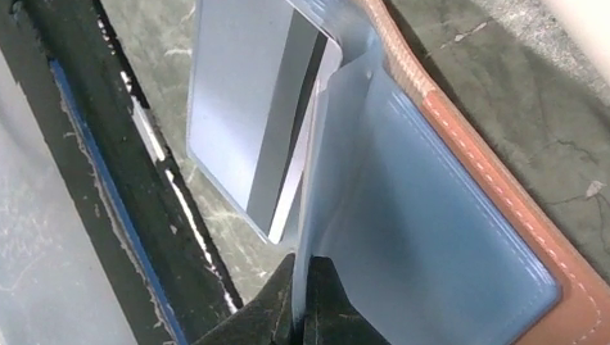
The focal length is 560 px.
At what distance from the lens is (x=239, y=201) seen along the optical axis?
19.5 centimetres

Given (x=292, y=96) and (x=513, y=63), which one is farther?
(x=292, y=96)

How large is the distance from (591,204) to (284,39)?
86mm

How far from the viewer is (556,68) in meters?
0.125

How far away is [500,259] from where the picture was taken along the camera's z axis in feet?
0.427

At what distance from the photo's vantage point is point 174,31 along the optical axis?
0.770 feet

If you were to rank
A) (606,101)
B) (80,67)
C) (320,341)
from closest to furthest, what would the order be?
(320,341)
(606,101)
(80,67)

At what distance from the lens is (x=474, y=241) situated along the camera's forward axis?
0.134 m

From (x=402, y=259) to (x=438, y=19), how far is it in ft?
0.209

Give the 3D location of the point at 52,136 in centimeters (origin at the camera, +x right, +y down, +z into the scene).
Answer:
(-15.5, -2.2, 34.9)

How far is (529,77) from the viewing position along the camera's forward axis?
13.0 centimetres

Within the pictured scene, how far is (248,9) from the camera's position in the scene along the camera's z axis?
15.3 cm

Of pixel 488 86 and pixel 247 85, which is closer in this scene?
pixel 488 86

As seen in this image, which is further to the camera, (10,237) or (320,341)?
(10,237)

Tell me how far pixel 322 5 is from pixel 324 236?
0.206 feet

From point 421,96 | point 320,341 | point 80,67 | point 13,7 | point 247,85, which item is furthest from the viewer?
point 13,7

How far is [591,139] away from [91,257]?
0.313 m

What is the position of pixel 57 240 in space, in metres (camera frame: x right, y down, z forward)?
(-0.174, 0.048, 0.397)

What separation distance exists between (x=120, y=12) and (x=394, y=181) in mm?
177

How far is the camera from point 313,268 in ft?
0.415

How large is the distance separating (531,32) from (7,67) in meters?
0.360

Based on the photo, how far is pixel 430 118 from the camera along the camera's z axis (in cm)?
13.9

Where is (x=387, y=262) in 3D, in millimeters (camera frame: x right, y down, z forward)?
(23, 25, 153)
